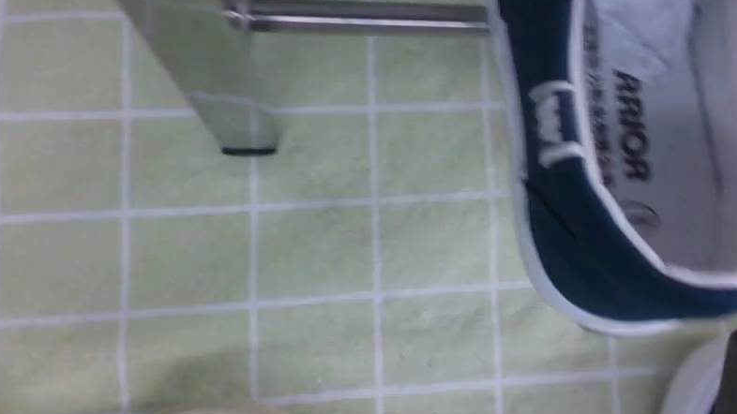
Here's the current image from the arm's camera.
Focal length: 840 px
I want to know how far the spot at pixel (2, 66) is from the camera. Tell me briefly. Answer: It's about 13.6 in away.
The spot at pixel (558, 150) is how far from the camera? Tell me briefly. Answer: That's 8.4 in.
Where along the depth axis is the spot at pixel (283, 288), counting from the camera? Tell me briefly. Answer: Roughly 13.4 in.
